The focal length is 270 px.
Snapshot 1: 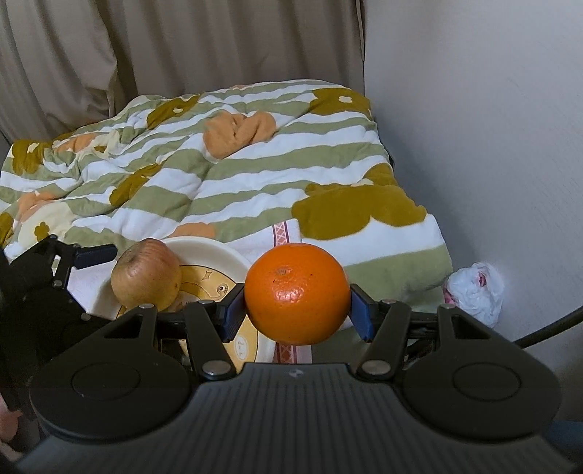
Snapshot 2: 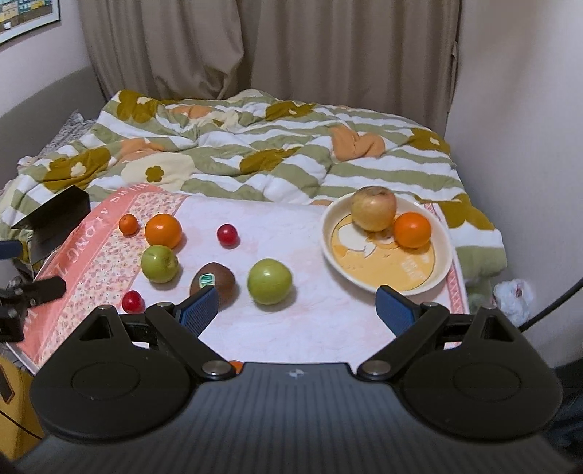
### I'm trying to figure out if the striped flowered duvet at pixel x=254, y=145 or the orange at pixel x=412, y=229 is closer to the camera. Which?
the orange

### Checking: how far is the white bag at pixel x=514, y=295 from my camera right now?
58.7 cm

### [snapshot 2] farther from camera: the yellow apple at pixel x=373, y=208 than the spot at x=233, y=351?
yes

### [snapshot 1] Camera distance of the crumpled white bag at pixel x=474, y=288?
49.3 cm

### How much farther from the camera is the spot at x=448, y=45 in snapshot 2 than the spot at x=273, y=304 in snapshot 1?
84.8 cm

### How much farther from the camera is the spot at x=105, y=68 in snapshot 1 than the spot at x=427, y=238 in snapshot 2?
47.1 cm

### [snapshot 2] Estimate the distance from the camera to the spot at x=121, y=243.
39.6 cm

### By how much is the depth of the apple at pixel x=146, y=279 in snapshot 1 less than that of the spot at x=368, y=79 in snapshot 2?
107.7 cm

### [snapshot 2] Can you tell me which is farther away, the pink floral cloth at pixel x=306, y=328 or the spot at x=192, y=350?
the pink floral cloth at pixel x=306, y=328

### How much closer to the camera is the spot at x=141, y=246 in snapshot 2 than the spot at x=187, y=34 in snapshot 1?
54.4 cm

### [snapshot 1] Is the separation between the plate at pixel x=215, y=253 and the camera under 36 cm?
yes

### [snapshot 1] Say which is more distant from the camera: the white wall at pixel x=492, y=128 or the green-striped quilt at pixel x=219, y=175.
the green-striped quilt

